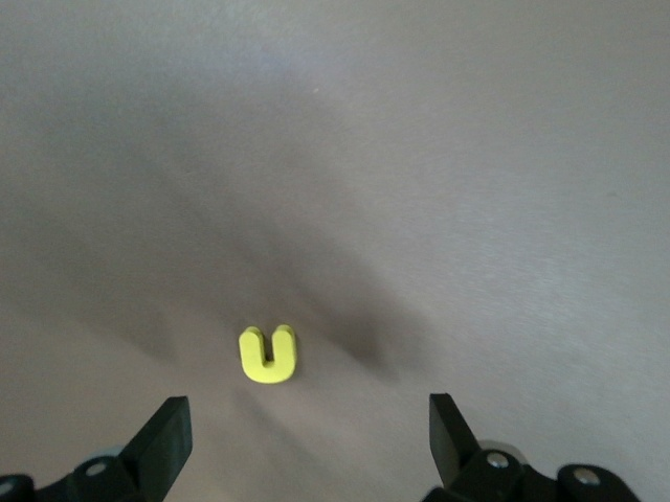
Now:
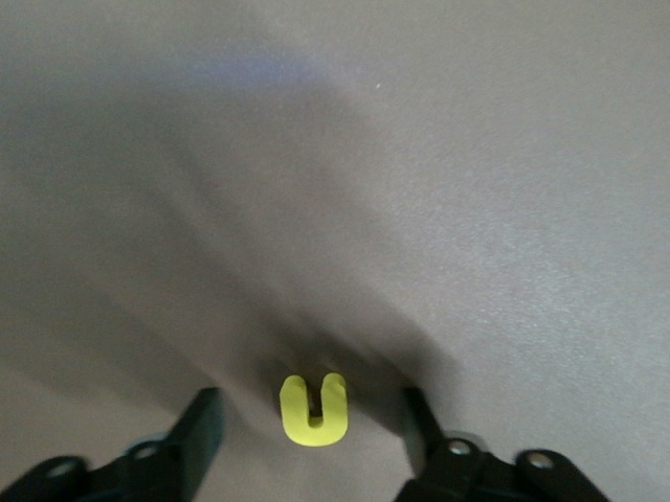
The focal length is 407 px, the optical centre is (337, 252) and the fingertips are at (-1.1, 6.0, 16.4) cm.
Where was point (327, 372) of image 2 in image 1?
[281, 322]
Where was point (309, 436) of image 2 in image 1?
[262, 374]
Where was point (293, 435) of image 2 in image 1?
[249, 373]
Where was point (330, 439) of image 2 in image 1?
[279, 377]
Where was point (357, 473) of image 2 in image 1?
[304, 407]
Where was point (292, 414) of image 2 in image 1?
[249, 356]
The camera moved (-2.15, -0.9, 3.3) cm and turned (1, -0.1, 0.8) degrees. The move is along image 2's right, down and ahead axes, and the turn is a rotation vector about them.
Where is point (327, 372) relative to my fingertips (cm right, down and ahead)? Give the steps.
In image 1: (281, 322)
Lens distortion: small
Corrected for the turn = (281, 322) rotated by (-1, 0.1, -0.8) degrees = (283, 330)
Disparity in x = 283 − 327 = -44 px
Pixels from centre = 283 − 337 = -54 px
Depth = (focal length × move right − pixels from centre × move ahead) / disparity = (407 × (-2.15) − (-54) × 3.3) / (-44) = (-875.05 − (-178.2)) / (-44) = -696.85 / (-44) = 15.8 cm
Right of the camera = (x − centre x) × depth / focal length = (327 − 337) × 15.8 / 407 = -0.4 cm
Down from the camera = (y − centre y) × depth / focal length = (372 − 252) × 15.8 / 407 = 4.7 cm
From the fingertips = (right, down, depth) − fingertips = (-0.4, 4.7, 15.8) − (-1.1, 6.0, 16.4) = (0.7, -1.3, -0.6) cm
Between the fingers? maybe
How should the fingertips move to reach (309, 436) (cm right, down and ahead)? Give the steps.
In image 1: (262, 374)
Lens distortion: small
Corrected for the turn = (262, 374) rotated by (-1, 0.1, -0.8) degrees = (264, 383)
Disparity in y = 383 − 436 = -53 px
Pixels from centre = 383 − 252 = 131 px
Depth = (focal length × move down − pixels from centre × move ahead) / disparity = (407 × (-0.9) − 131 × 3.3) / (-53) = (-366.3 − 432.3) / (-53) = -798.6 / (-53) = 15.1 cm
Right of the camera = (x − centre x) × depth / focal length = (309 − 337) × 15.1 / 407 = -1.0 cm
Down from the camera = (y − centre y) × depth / focal length = (436 − 252) × 15.1 / 407 = 6.8 cm
From the fingertips = (right, down, depth) − fingertips = (-1.0, 6.8, 15.1) − (-1.1, 6.0, 16.4) = (0.1, 0.8, -1.3) cm
Between the fingers? yes
